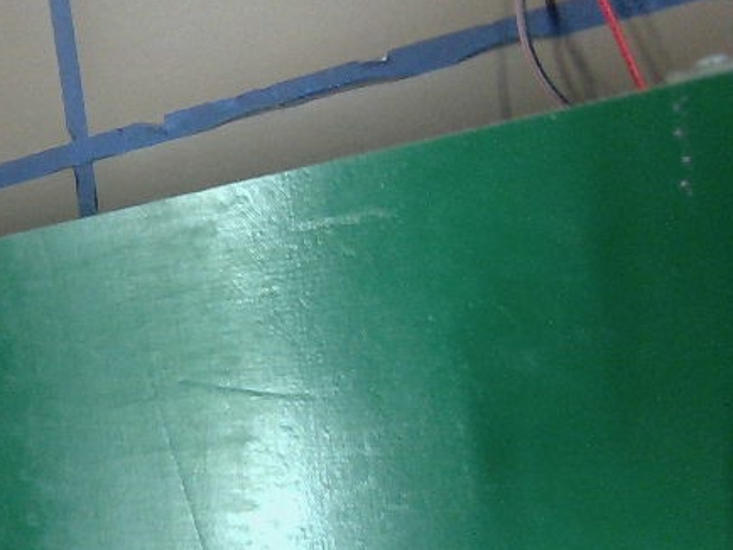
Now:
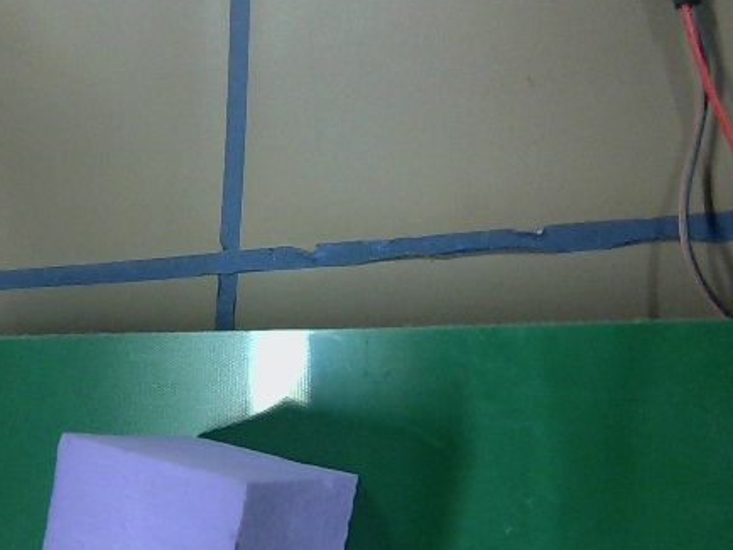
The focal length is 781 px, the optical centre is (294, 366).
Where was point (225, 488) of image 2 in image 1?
moved
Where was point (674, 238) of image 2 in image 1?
[517, 40]
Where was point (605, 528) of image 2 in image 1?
[464, 348]
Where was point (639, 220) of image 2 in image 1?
[480, 26]
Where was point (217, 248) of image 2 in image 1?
[66, 139]
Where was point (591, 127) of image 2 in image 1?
out of view
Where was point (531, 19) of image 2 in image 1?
out of view
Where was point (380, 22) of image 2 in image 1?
out of view
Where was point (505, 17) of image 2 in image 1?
out of view
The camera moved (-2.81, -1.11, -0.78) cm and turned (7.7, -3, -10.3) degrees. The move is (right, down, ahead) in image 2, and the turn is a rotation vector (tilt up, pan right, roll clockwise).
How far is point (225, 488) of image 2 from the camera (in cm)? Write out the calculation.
Match in image 1: it moved, so can't triangulate
Estimated depth ≈ 17.7 cm
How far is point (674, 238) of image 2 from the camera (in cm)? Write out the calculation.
Match in image 1: (517, 40)
Lens distortion: small
With the camera's turn undone = (517, 40) rotated by (-7.7, 3, 10.3) degrees = (596, 199)
Parallax in x = 596 - 674 = -78 px
Pixels from centre = 596 - 294 = 302 px
Depth = (focal length × move right - pixels from centre × move ahead) / parallax = (781 × (-2.81) - 302 × (-0.78)) / (-78) = (-2194.61 - (-235.56)) / (-78) = -1959.05 / (-78) = 25.1 cm
